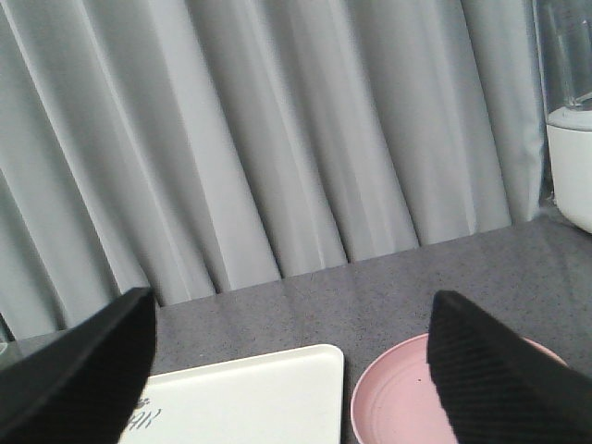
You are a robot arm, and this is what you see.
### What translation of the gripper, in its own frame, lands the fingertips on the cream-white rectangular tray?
You'd move 20 mm to the left, 319 mm down and 309 mm forward.

